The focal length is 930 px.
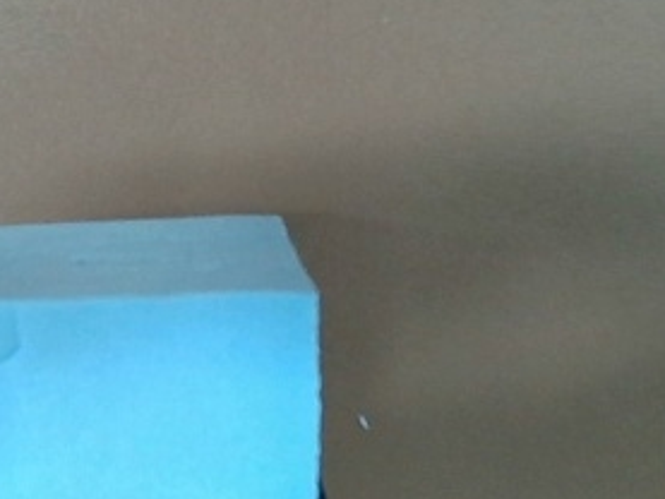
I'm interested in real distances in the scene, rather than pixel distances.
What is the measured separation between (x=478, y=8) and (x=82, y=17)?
7.7cm

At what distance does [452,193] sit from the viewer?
191 millimetres

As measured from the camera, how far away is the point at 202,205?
18.3 cm

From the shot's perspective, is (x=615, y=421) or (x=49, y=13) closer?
(x=49, y=13)

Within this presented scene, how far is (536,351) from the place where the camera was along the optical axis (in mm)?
200

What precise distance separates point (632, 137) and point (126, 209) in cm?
10.2

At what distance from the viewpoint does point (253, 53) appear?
179 millimetres

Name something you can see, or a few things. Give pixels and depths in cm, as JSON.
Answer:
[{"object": "blue block", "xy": [80, 440], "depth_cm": 11.4}]

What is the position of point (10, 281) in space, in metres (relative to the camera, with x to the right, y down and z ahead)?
(-0.043, 0.005, 0.122)

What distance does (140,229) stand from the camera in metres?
0.171

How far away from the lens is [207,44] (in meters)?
0.177

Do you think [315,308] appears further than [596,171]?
No

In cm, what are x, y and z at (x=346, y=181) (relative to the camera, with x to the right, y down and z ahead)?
(0.2, -1.4, 18.7)

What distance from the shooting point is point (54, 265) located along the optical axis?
0.436ft

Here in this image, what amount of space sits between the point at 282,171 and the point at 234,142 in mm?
11

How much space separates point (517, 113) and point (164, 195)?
72mm

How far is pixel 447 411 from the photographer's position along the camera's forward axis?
0.199m

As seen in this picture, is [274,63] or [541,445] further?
[541,445]
